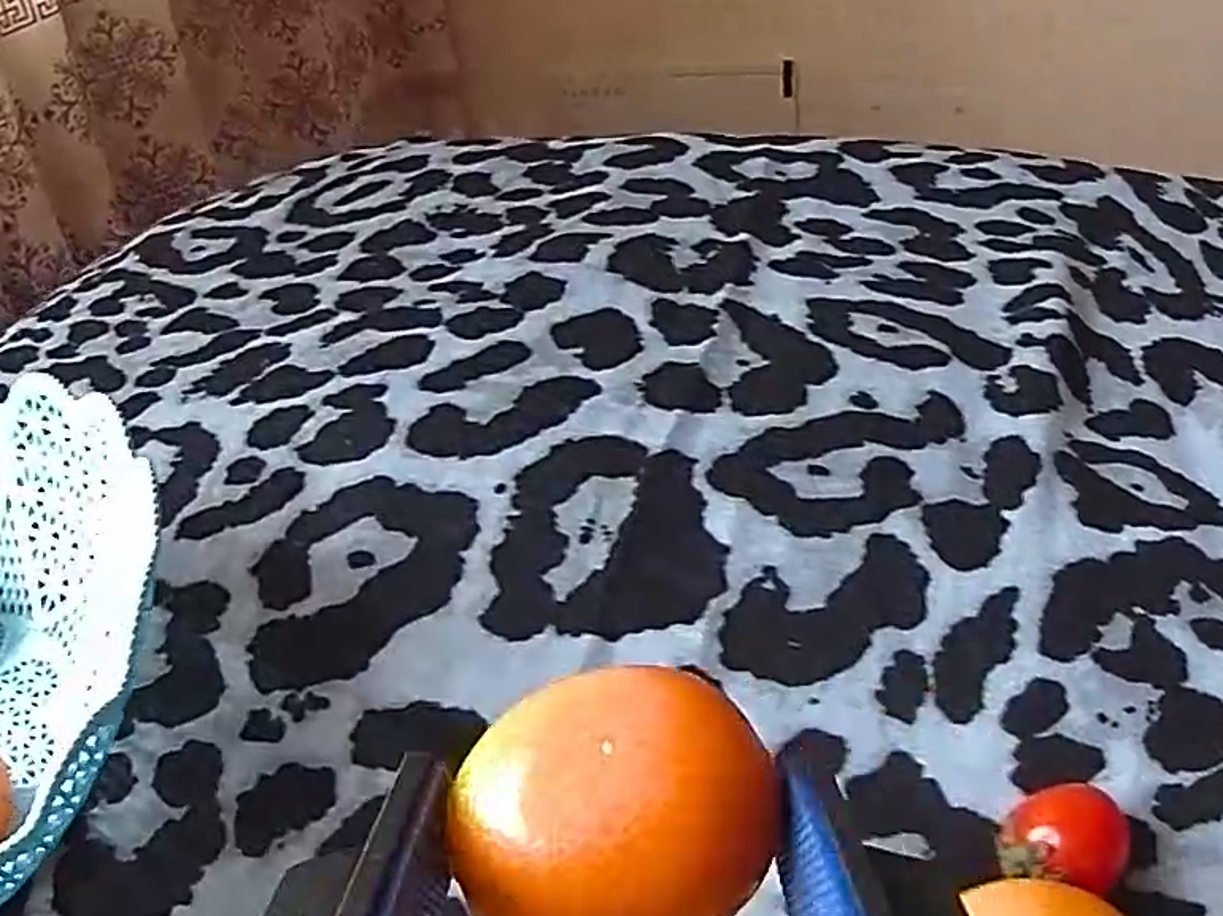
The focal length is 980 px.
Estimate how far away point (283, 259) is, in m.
0.433
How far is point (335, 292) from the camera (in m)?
0.404
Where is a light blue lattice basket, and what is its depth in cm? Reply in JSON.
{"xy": [27, 486], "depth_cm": 28.2}
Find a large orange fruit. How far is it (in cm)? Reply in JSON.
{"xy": [618, 808], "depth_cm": 10.4}
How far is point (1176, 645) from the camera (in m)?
0.218
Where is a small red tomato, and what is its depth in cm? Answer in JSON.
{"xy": [1068, 829], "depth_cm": 17.1}
